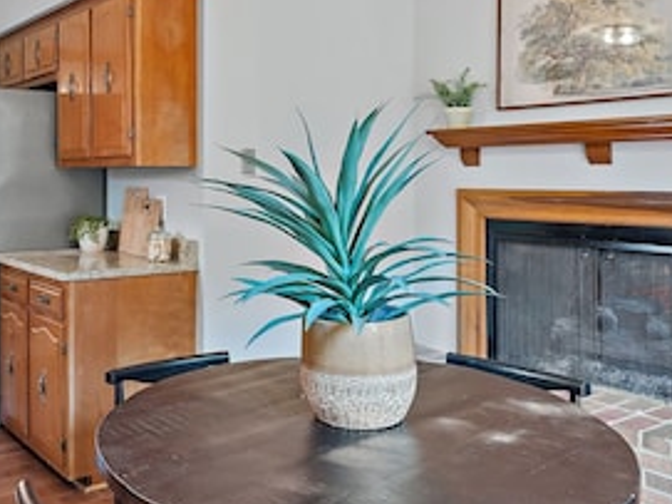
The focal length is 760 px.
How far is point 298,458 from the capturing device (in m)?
1.52

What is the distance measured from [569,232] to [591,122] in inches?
21.7

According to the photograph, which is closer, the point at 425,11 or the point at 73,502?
the point at 73,502

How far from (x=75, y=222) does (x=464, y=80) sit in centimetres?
221

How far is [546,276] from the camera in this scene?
3940 millimetres

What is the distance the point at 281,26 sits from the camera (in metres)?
3.63

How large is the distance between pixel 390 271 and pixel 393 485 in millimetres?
440

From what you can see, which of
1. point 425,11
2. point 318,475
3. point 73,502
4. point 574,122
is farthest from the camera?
point 425,11

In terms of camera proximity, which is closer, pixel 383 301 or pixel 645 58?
pixel 383 301

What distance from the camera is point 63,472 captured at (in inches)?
126

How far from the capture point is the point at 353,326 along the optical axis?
1606mm

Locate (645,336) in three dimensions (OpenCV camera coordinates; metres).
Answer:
(1.29, 0.35, 3.63)

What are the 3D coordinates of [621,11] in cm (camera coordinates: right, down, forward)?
(121, -107, 355)

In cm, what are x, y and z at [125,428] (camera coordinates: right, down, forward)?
(-46, 38, 161)

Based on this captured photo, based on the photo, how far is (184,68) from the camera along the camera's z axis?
3.34 meters

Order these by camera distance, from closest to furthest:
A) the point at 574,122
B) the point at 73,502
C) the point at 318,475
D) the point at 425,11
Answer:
the point at 318,475 → the point at 73,502 → the point at 574,122 → the point at 425,11

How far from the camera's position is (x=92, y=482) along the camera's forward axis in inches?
126

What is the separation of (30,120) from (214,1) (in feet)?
3.99

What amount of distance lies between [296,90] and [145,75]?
0.81 metres

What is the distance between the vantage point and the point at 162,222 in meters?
3.62

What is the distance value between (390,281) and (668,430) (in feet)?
6.73

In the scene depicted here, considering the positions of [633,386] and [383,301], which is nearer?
[383,301]

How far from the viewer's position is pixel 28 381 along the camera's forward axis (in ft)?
11.2
